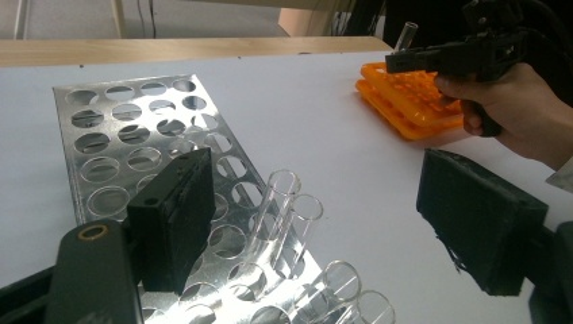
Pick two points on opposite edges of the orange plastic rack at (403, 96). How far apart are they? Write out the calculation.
Actual span ≈ 13.3 cm
Edges: (374, 62), (445, 130)
Span in the image = sqrt((445 - 374)^2 + (130 - 62)^2) = 98 px
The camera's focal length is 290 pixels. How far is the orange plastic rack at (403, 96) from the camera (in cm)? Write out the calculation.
Depth = focal length * actual span / span in the image = 290 * 13.3 / 98 = 39.4 cm
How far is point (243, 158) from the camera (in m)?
0.195
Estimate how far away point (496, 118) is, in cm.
31.0
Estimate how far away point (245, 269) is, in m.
0.143
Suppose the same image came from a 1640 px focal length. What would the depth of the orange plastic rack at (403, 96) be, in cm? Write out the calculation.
Depth = focal length * actual span / span in the image = 1640 * 13.3 / 98 = 222.6 cm
